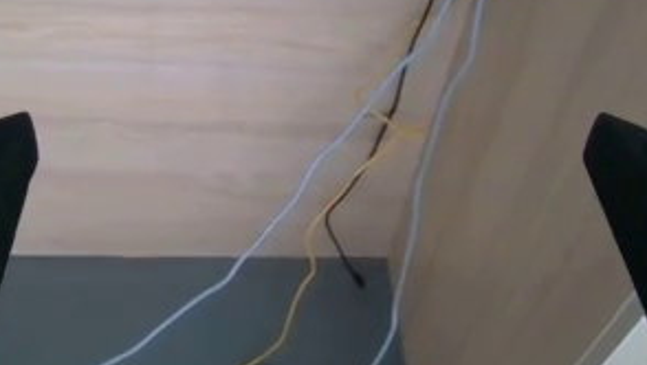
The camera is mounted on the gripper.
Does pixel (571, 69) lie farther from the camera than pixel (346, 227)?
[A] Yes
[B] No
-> B
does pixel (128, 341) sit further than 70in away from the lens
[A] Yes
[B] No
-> B
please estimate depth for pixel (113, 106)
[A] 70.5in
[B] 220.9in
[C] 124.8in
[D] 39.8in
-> D
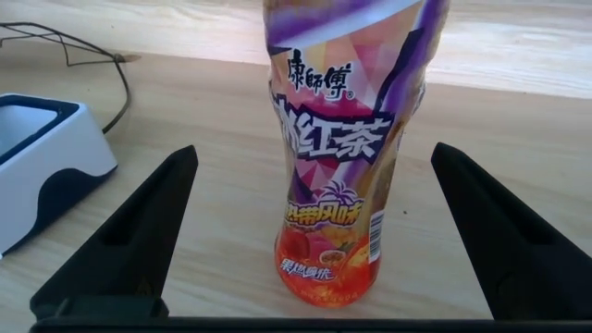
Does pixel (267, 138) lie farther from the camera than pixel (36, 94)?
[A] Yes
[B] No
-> B
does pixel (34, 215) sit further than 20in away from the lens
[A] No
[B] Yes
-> A
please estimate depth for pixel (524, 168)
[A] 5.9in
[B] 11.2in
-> B
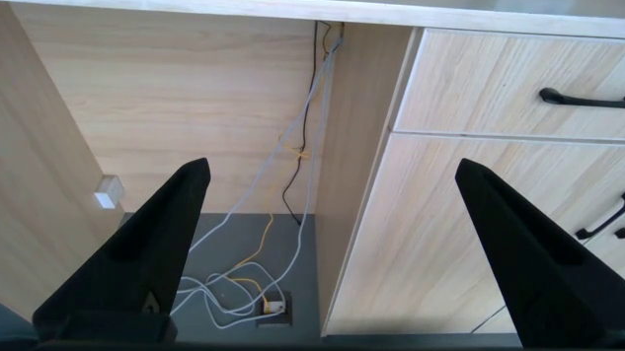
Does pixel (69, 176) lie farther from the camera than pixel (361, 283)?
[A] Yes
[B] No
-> A
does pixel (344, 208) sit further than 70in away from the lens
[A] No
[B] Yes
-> A
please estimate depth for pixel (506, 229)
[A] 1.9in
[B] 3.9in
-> B
